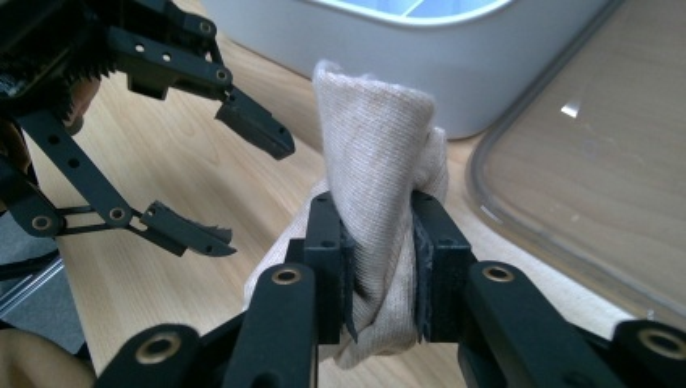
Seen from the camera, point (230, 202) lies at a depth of 0.227 meters.
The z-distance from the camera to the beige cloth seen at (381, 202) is 0.076 meters.
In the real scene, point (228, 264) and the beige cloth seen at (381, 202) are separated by 0.151 meters, point to point.
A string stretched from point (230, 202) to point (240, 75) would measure 0.137 meters.
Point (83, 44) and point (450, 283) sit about 0.152 meters from each other.
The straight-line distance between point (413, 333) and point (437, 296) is 0.014 meters.
